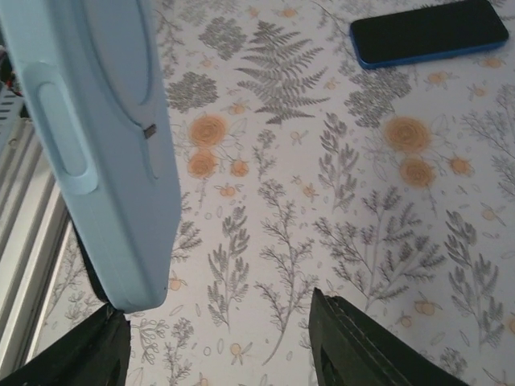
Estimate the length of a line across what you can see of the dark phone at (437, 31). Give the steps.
Real span ≈ 14.9 cm
Opposite edges: (355, 47), (500, 20)
Span in pixels = √((500 − 355)² + (47 − 20)²) = 147 px
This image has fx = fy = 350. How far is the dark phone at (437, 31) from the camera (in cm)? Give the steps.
Distance = focal length × real span / span in pixels = 350 × 14.9 / 147 = 35.5 cm
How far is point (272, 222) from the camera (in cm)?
31.3
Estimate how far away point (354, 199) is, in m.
0.310
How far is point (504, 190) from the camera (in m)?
0.294
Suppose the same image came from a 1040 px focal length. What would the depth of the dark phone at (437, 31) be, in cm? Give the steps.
Distance = focal length × real span / span in pixels = 1040 × 14.9 / 147 = 105.4 cm
